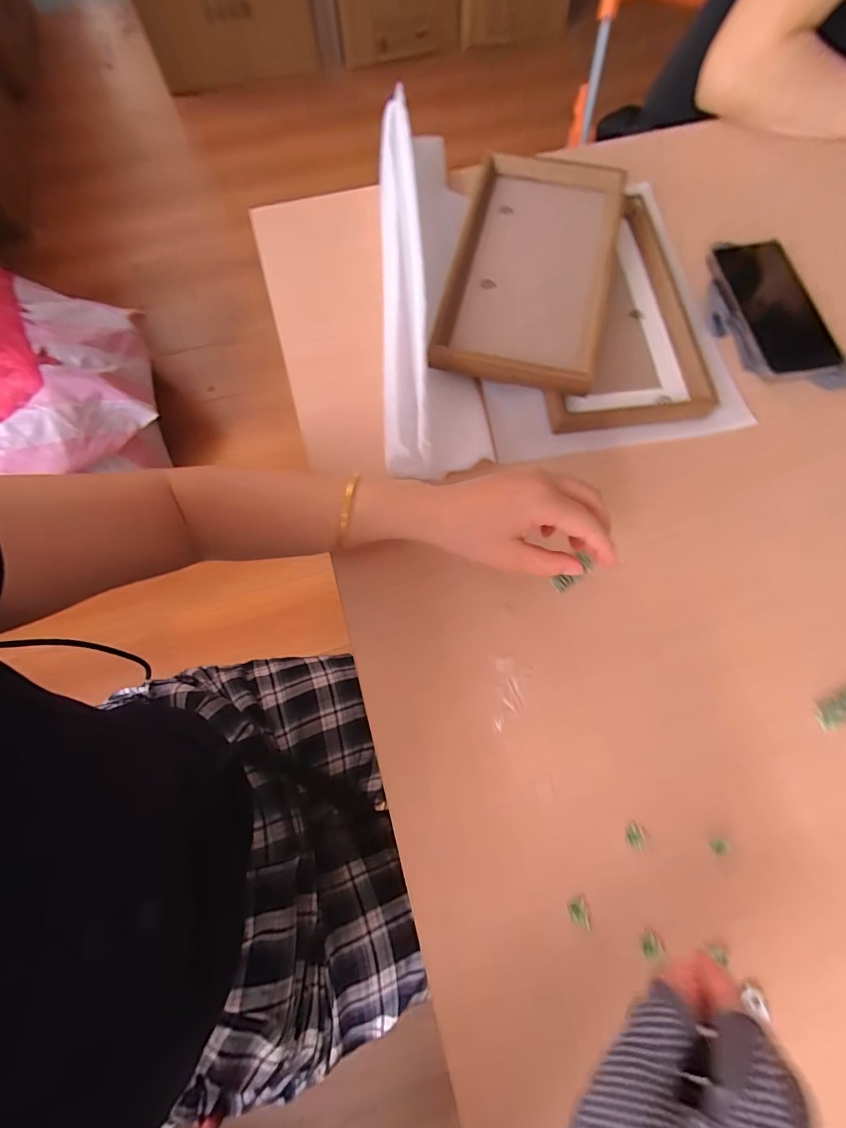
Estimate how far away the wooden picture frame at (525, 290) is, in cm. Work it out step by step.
Endpoints: (548, 157), (507, 383)
Physical size ≈ 22.3 cm
Size in the image = √((548 − 507)² + (383 − 157)²) = 230 px
Focal length ≈ 440 px
Distance = focal length × physical size ÷ size in the image = 440 × 22.3 ÷ 230 = 42.7 cm
